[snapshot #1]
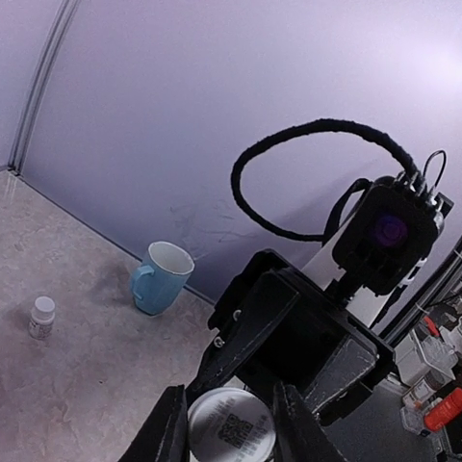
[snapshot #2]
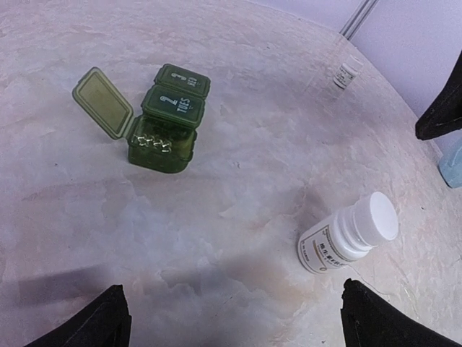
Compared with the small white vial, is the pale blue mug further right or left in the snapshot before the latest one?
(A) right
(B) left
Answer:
(A) right
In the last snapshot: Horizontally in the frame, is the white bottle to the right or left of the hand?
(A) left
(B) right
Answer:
(B) right
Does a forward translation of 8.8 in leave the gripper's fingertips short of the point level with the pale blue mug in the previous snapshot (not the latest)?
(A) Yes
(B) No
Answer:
(A) Yes
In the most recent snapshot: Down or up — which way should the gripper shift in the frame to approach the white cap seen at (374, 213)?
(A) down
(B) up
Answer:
(B) up
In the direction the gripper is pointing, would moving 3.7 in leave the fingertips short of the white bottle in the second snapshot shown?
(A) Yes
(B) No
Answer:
(B) No
